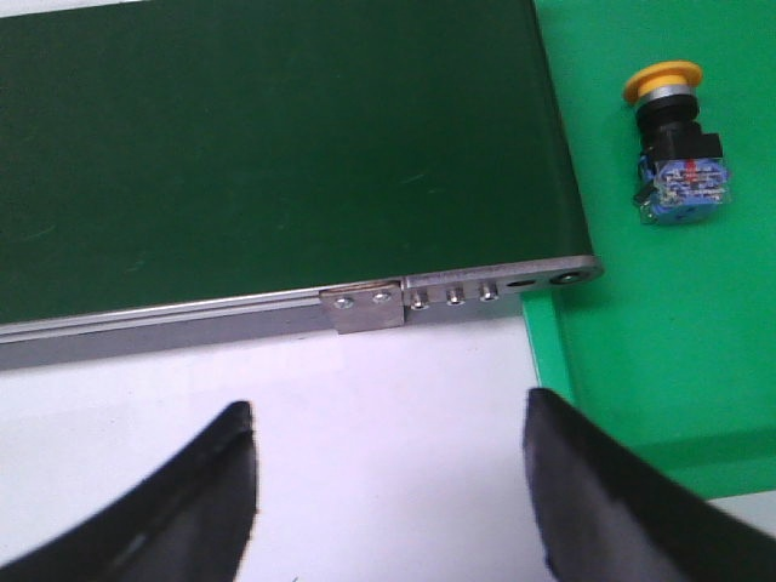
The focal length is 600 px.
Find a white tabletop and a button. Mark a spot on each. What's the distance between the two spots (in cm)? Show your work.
White tabletop: pixel (388, 388), depth: about 29.3 cm
Button: pixel (678, 144), depth: about 29.1 cm
Gap in the image plane: about 18.4 cm
Depth gap = 29.3 - 29.1 = 0.2 cm
Total distance = sqrt(gap in the image plane^2 + depth gap^2) = sqrt(18.4^2 + 0.2^2) = 18.4 cm
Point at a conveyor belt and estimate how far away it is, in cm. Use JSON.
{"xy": [268, 159], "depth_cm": 25.2}
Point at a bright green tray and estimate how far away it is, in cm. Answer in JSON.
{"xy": [631, 401], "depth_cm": 28.7}
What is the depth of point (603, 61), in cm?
34.6
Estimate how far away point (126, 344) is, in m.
0.29
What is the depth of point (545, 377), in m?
0.27
